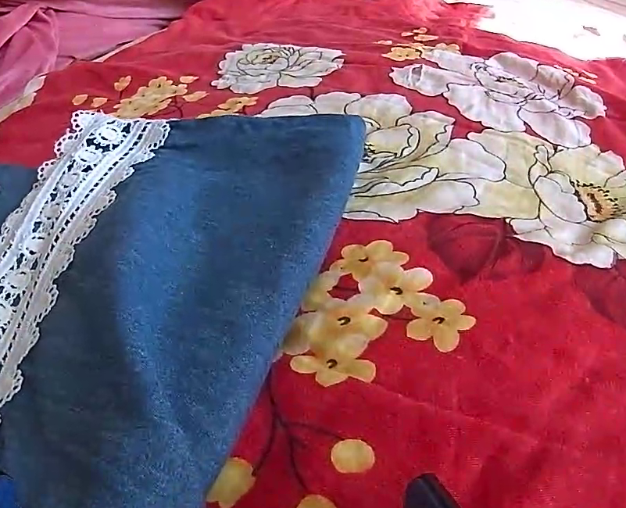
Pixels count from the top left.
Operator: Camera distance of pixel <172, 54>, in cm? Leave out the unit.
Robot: 44.1
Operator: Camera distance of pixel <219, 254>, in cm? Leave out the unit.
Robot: 18.3
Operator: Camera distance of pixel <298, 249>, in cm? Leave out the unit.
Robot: 18.1
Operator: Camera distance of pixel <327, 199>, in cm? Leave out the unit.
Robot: 19.8
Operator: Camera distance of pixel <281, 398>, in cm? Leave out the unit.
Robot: 15.1
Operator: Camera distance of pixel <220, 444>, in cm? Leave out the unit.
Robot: 13.3
